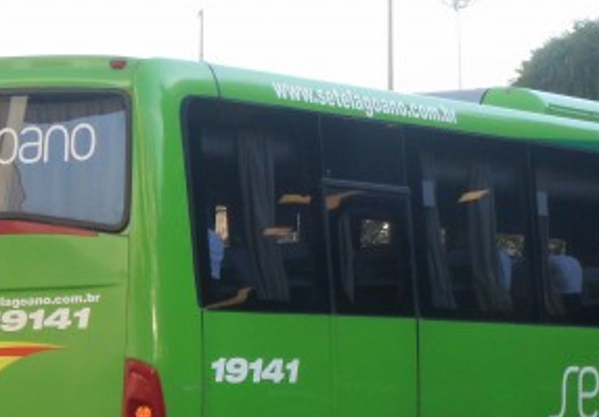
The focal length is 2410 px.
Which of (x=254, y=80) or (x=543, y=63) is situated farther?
(x=543, y=63)

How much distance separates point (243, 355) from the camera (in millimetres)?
12660

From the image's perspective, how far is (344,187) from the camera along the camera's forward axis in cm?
1363

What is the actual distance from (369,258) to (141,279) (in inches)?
77.4

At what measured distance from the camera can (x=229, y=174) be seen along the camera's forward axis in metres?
12.8

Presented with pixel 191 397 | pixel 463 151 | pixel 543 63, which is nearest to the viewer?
pixel 191 397

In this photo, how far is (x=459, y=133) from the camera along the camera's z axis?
1472cm

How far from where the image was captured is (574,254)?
15.6 meters

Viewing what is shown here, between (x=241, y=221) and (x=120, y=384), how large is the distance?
1.19 metres

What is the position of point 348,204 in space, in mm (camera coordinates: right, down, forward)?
(278, -24, 13651)

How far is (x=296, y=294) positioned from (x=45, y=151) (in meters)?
1.58

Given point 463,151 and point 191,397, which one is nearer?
point 191,397

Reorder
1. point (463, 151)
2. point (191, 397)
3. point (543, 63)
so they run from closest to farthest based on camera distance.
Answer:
point (191, 397), point (463, 151), point (543, 63)

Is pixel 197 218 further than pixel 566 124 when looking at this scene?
No

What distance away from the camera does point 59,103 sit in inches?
497

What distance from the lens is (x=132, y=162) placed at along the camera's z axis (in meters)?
12.4

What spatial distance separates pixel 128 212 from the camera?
486 inches

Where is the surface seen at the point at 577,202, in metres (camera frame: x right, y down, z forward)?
(1.81, -0.04, 15.71)

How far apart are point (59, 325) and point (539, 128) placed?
4.26 metres

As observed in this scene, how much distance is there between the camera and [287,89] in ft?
43.6

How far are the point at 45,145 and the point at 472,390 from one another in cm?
333

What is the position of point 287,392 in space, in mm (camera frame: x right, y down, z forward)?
(-62, 988, 12940)

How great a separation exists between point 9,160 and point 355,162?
210 cm
